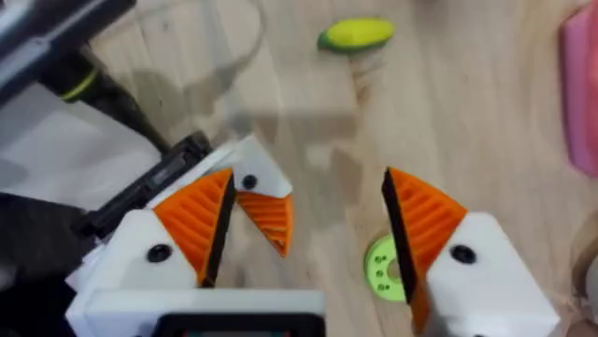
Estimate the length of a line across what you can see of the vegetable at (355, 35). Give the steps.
Real size ≈ 8.8 cm
Opposite edges: (318, 37), (392, 34)
Apparent size = √((392 - 318)² + (37 - 34)²) = 74 px
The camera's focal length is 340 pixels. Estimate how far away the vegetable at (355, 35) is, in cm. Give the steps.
Depth = focal length · real size / apparent size = 340 · 8.8 / 74 = 40.4 cm
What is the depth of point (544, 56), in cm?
45.3
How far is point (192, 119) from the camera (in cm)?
41.5
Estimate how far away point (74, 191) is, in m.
0.205
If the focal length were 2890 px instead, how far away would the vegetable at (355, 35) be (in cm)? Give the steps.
Depth = focal length · real size / apparent size = 2890 · 8.8 / 74 = 343.7 cm
